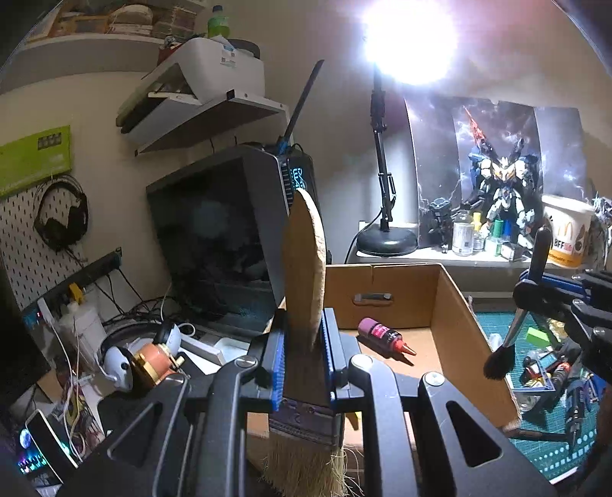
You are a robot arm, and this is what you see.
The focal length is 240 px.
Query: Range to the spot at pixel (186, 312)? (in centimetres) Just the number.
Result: 77
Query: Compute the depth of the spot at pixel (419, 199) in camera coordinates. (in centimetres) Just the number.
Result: 46
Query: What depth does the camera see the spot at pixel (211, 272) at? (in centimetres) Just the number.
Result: 62
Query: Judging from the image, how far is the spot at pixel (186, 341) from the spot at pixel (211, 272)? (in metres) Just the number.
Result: 0.20
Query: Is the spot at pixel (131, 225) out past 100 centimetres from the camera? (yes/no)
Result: no
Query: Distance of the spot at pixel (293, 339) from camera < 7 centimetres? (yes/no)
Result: no
